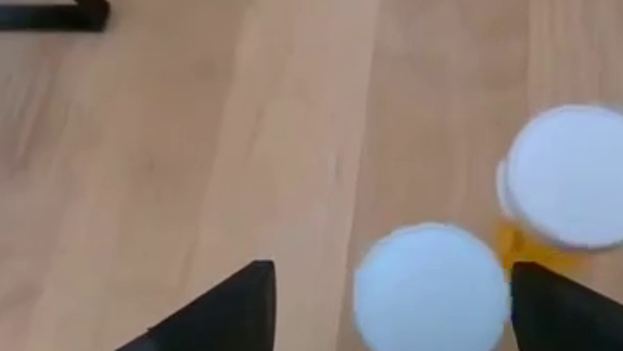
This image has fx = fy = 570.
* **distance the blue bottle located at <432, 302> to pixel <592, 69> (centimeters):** 11.0
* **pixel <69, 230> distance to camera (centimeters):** 18.0
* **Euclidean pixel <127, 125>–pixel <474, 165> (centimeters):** 11.2
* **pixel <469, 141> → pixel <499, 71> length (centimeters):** 2.5
